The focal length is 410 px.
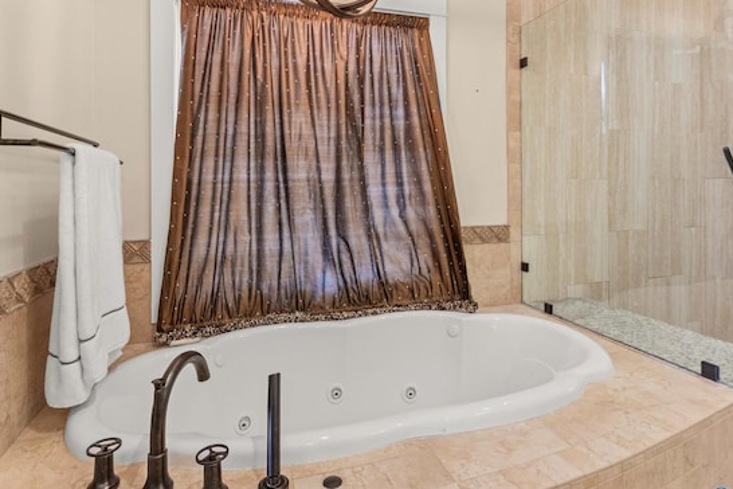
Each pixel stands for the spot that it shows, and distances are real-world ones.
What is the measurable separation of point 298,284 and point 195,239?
514 mm

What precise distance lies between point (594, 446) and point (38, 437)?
5.22ft

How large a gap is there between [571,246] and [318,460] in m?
1.92

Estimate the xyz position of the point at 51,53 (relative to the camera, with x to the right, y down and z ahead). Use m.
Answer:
(-1.14, -0.69, 1.46)

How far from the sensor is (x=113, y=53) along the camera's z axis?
181 centimetres

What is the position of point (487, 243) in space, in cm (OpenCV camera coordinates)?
(71, -1, 243)

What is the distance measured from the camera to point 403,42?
2.12 meters

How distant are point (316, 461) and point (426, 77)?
1846mm

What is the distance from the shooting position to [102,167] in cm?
139

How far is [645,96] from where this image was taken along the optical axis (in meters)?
2.09

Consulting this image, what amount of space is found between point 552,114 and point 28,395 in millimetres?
2677

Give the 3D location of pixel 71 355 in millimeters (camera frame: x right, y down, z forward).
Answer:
(-854, 319, 1205)

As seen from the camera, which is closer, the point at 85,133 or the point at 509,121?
the point at 85,133

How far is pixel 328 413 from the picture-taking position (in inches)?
77.8

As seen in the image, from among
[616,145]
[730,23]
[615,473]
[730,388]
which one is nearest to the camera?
[615,473]

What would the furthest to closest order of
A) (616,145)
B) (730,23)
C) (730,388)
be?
(616,145)
(730,23)
(730,388)

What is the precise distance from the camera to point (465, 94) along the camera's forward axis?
7.61 ft

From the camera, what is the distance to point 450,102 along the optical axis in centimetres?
230

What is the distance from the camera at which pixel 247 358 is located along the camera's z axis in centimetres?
186

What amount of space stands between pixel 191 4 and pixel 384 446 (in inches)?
77.4

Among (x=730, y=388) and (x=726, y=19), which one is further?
(x=726, y=19)

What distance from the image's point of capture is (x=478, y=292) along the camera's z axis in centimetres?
243

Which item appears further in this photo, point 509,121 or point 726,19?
point 509,121
